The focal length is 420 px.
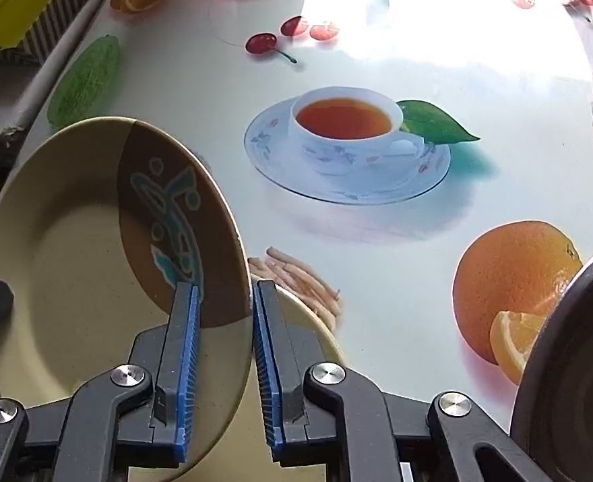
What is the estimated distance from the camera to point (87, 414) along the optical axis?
6.6cm

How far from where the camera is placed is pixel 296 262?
197 millimetres

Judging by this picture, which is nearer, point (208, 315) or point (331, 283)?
point (208, 315)

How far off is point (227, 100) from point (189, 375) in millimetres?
191

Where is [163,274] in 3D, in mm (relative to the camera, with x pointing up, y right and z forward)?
(-12, -46, 139)

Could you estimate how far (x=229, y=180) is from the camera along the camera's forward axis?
220 mm

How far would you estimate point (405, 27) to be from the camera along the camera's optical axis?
216mm

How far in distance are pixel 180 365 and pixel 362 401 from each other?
0.039 metres

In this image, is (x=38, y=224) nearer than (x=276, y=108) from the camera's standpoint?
Yes

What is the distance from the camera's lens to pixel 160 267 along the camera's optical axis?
0.140 metres

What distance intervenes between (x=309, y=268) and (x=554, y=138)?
0.457ft

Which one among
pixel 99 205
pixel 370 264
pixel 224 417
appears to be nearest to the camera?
pixel 224 417

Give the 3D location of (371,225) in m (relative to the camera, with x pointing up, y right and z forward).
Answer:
(0.007, 0.035, 0.192)

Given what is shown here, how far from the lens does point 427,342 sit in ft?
0.555

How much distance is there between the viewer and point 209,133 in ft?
0.766

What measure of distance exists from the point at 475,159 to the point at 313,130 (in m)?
0.086

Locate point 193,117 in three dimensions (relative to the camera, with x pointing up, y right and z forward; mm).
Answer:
(75, -62, 241)

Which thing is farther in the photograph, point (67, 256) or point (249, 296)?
point (67, 256)

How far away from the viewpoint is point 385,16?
8.78 inches

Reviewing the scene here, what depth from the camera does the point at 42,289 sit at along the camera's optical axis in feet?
0.530

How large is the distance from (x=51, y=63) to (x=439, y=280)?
1.272ft

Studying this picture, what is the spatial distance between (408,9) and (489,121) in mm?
90

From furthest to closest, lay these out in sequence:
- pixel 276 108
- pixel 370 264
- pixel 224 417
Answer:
pixel 276 108 > pixel 370 264 > pixel 224 417
